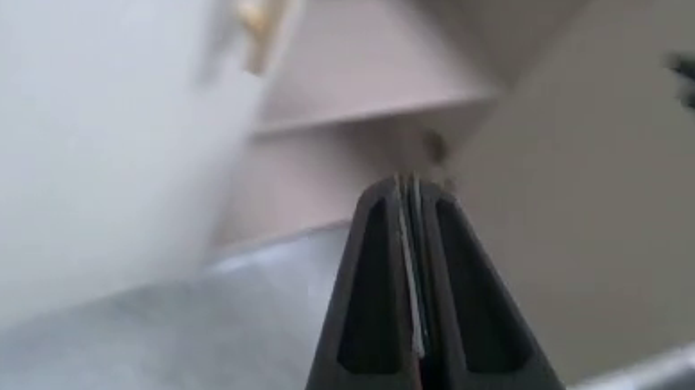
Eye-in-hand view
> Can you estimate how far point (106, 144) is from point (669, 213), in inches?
about 22.7 in
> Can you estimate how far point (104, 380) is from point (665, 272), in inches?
about 28.5 in
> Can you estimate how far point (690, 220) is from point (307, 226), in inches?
about 19.6 in
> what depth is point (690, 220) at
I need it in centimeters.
about 62.4 cm
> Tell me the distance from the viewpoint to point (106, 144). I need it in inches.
about 17.8 in
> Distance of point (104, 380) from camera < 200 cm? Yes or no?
yes
